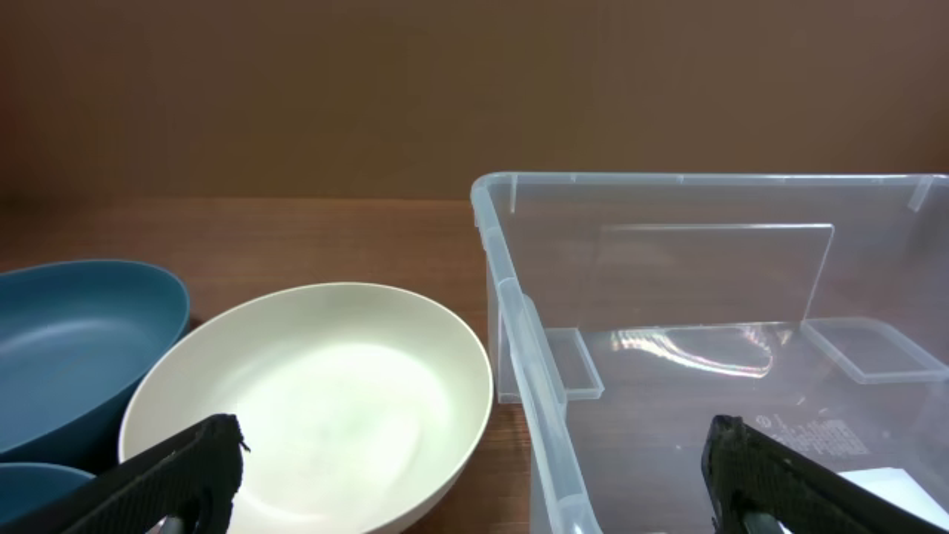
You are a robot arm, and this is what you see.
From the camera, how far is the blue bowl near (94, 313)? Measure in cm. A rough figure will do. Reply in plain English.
Depth: 38 cm.
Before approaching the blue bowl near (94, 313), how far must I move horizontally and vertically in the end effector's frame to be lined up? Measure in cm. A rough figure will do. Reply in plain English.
Move the gripper 30 cm left and 13 cm down.
